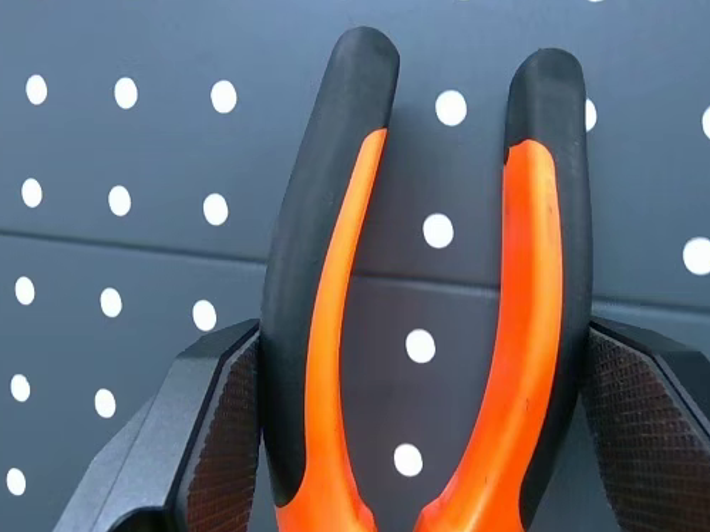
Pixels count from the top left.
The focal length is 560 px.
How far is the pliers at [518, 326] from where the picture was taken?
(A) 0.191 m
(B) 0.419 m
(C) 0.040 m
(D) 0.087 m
D

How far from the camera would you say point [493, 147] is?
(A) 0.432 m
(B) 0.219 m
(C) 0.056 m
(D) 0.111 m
D

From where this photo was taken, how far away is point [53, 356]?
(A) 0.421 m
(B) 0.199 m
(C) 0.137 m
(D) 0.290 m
C

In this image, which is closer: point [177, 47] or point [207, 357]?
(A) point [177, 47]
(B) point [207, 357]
B

